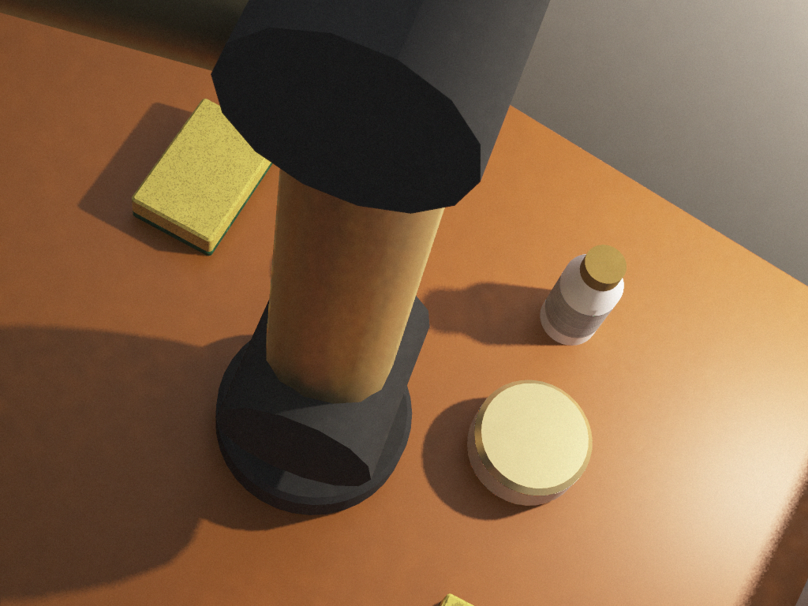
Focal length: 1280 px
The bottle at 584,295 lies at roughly 90.3 cm from the camera.
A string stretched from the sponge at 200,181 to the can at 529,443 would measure 30.7 cm.
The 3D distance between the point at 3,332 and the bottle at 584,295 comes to 41.0 cm.
